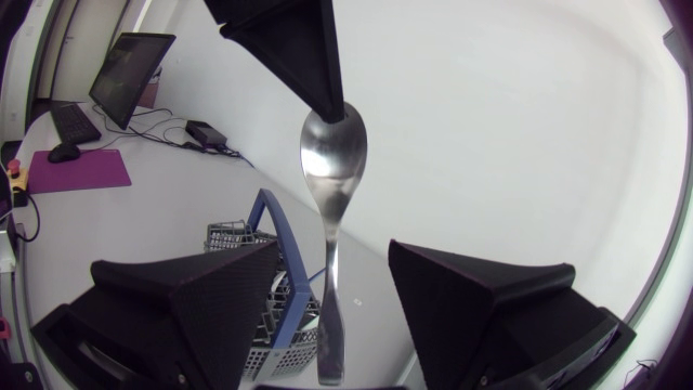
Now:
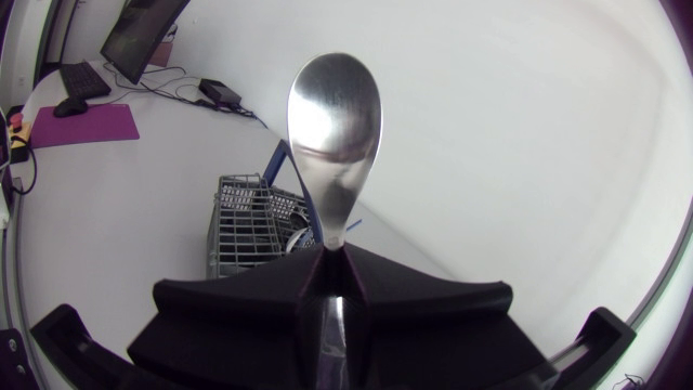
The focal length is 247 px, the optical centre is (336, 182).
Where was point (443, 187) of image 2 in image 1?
[427, 212]
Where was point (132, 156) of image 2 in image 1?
[126, 202]
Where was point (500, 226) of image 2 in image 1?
[487, 243]
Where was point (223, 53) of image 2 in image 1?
[207, 94]
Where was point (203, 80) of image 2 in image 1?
[189, 122]
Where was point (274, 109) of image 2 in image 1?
[260, 149]
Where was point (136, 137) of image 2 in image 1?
[129, 183]
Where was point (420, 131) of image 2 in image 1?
[400, 160]
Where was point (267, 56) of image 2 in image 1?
[249, 96]
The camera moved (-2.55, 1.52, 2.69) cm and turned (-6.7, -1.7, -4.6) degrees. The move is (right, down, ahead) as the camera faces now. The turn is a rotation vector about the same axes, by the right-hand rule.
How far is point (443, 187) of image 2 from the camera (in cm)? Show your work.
Match in image 1: (427, 212)
Lens distortion: too large to triangulate
Depth by eye ~ 68.2 cm
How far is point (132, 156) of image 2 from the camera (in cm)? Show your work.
Match in image 1: (126, 202)
Lens distortion: too large to triangulate
Depth by eye ~ 41.6 cm
